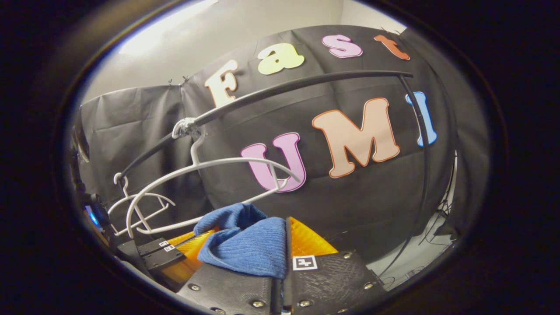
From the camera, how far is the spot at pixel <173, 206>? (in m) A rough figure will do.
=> 0.61 meters
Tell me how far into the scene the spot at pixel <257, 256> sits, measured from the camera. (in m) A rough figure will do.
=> 0.07 meters
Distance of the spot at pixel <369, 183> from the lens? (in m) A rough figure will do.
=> 0.54 meters
